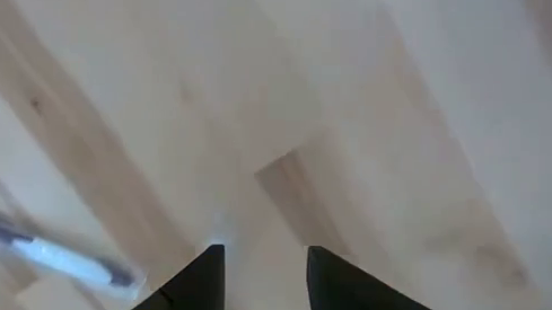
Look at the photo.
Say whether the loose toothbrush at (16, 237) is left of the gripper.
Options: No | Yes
Yes
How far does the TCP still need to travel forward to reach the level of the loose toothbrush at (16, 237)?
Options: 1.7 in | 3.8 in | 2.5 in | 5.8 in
3.8 in
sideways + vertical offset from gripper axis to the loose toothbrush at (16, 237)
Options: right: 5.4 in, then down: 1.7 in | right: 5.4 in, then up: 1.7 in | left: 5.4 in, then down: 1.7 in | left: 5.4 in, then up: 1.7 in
left: 5.4 in, then down: 1.7 in
